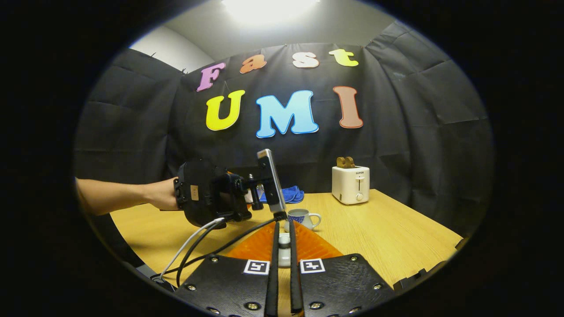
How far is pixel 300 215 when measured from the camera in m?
0.357

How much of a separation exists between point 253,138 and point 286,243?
74.1 centimetres

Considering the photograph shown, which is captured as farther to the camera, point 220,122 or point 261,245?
point 220,122

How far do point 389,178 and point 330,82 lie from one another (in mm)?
761

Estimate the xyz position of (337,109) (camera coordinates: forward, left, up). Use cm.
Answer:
(71.9, -31.2, 34.1)

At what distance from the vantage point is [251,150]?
78.5 cm

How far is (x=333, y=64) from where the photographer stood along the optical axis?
718mm

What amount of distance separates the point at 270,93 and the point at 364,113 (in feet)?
1.950

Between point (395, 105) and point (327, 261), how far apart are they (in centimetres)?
103.7

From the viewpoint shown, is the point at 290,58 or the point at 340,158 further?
the point at 290,58

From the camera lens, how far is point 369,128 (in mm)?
695

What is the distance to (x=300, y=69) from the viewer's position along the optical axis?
2.490ft

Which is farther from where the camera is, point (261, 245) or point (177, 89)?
point (177, 89)

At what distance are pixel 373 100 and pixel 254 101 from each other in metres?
0.762

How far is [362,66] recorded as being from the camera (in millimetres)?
674

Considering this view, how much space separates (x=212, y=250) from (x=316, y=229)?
0.290 m

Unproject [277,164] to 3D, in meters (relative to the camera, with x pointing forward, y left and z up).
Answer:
(0.770, 0.031, -0.013)

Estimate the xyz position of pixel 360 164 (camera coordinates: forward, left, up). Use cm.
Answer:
(70.8, -43.5, -1.6)

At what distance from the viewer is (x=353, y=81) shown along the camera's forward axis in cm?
69.8

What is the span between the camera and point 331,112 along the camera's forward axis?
72.3 centimetres

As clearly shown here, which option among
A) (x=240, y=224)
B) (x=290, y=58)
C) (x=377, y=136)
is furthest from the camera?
(x=290, y=58)

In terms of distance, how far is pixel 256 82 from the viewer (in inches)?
31.44

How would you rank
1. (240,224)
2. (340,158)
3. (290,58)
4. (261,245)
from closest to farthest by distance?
(261,245) < (240,224) < (340,158) < (290,58)
